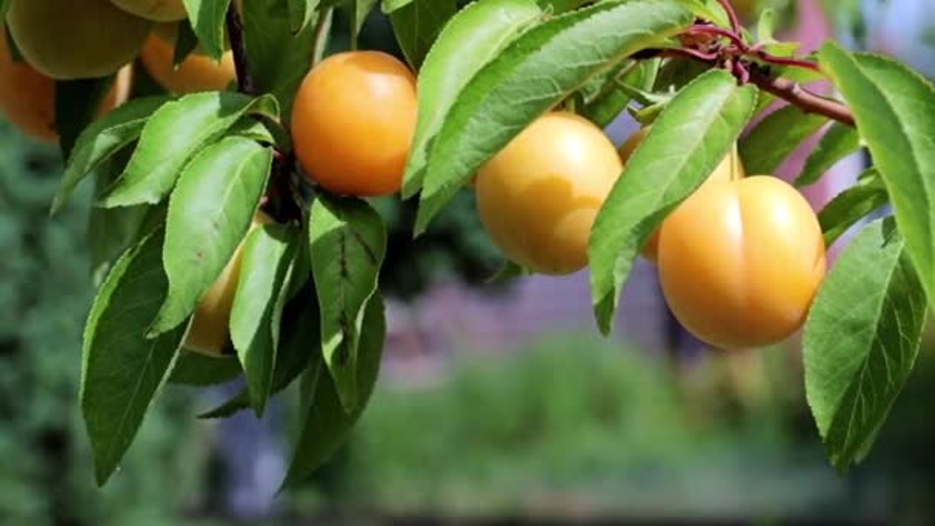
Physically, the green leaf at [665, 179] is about 6 cm in length.
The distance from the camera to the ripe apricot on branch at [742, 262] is 56 cm.
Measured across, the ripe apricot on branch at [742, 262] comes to 4 cm.
